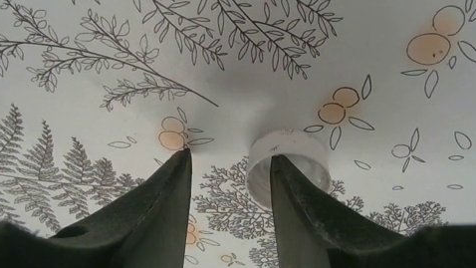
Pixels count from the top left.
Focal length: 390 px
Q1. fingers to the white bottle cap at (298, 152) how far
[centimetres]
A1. The straight-line distance between the gripper tips and the white bottle cap at (298, 152) is 2.6 centimeters.

